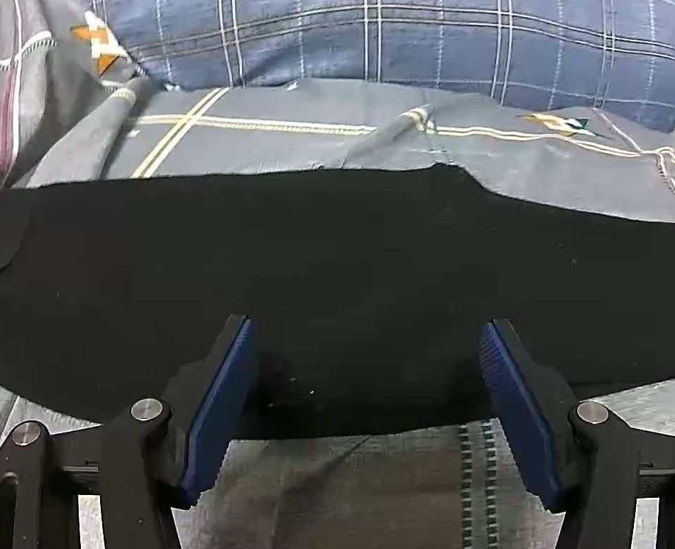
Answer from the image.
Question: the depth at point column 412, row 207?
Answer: Approximately 0.213 m.

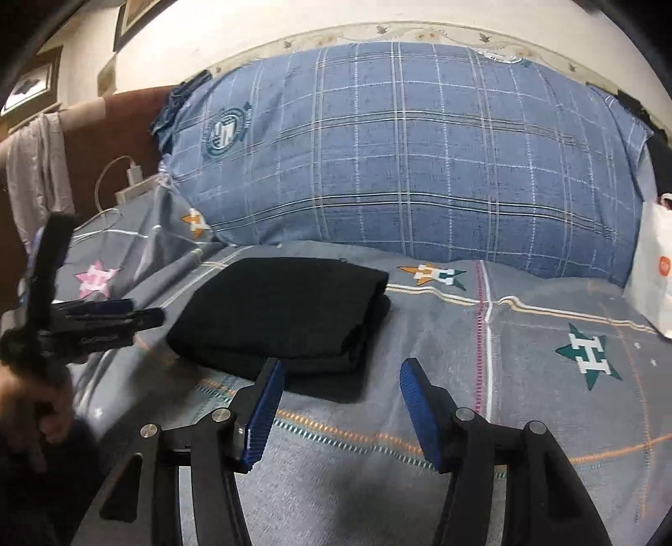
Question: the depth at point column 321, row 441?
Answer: Approximately 0.174 m.

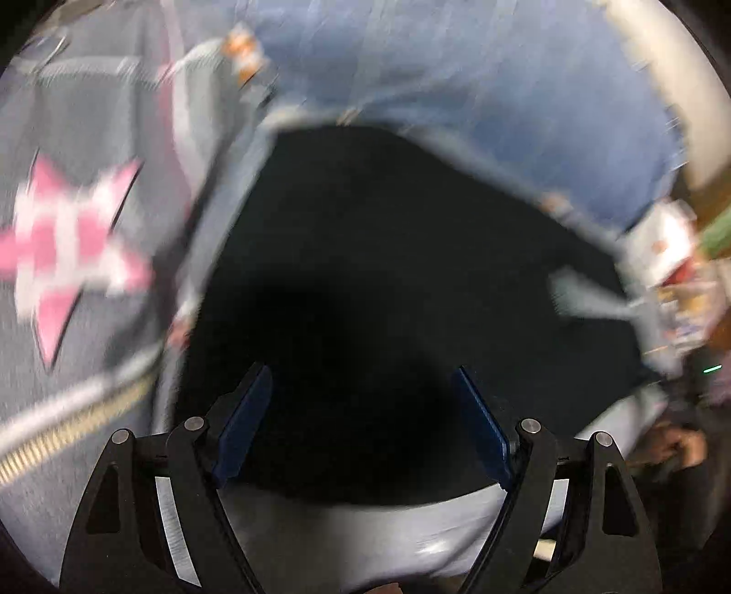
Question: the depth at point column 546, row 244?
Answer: Approximately 0.247 m.

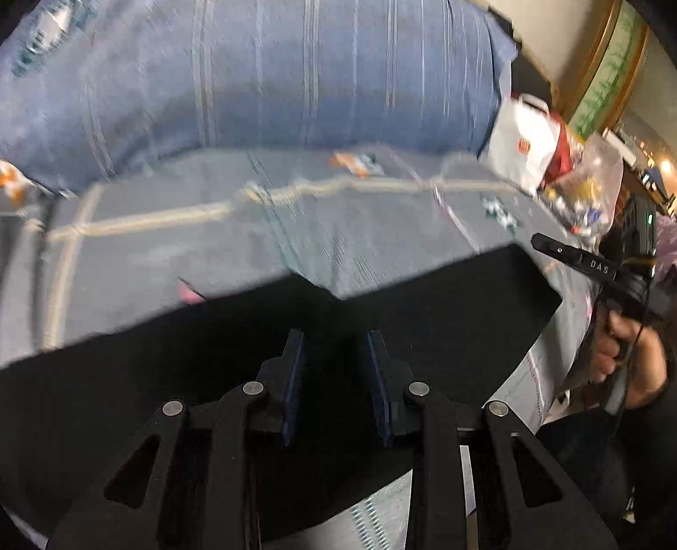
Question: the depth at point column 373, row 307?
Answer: Approximately 0.183 m.

